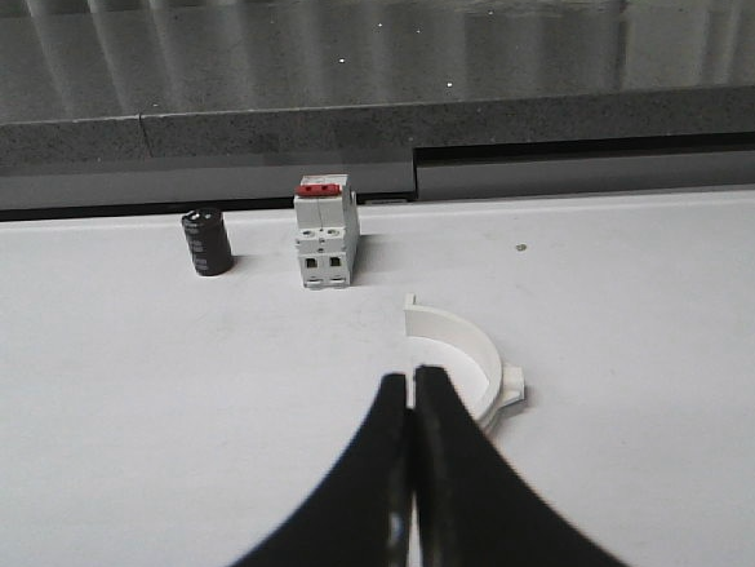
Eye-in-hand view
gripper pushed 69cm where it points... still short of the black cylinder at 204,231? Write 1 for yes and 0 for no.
0
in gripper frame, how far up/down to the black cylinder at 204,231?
down: 8.4cm
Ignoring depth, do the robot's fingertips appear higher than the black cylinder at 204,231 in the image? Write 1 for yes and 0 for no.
0
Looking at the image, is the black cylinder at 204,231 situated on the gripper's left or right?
left
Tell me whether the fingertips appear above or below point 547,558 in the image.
above
